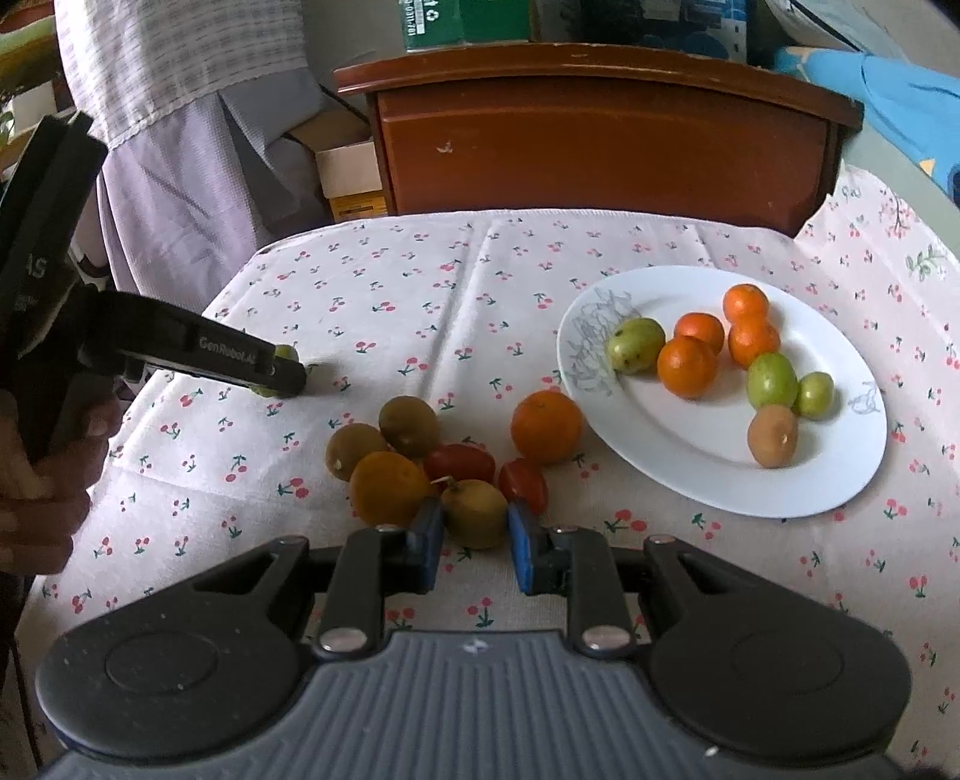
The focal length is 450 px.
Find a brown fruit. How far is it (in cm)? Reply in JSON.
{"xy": [771, 434], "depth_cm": 16.6}
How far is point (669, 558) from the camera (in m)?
0.077
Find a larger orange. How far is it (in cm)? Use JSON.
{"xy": [548, 420], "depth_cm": 19.0}
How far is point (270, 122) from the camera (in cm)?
46.2
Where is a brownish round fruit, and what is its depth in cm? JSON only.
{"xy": [351, 443], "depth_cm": 19.0}
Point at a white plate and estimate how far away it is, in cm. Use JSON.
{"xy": [688, 445], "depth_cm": 19.1}
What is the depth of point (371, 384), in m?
0.249
